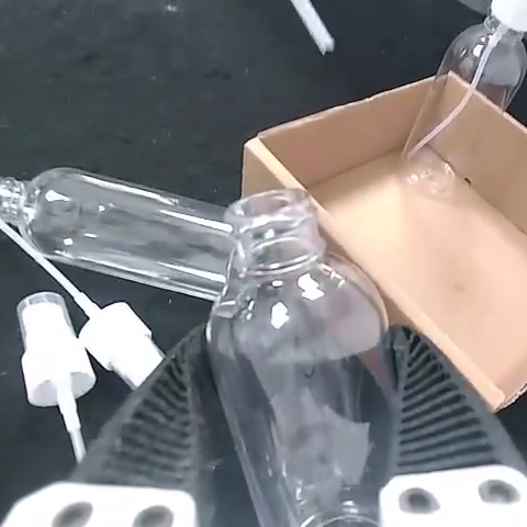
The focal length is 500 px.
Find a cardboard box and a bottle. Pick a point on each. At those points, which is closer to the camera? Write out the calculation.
Cardboard box: at (501, 269), depth ≈ 28.9 cm
Bottle: at (93, 222), depth ≈ 21.4 cm
Comparison: 21.4 < 28.9
Answer: bottle
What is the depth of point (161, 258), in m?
0.217
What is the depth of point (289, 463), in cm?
12.8
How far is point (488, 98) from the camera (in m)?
0.262
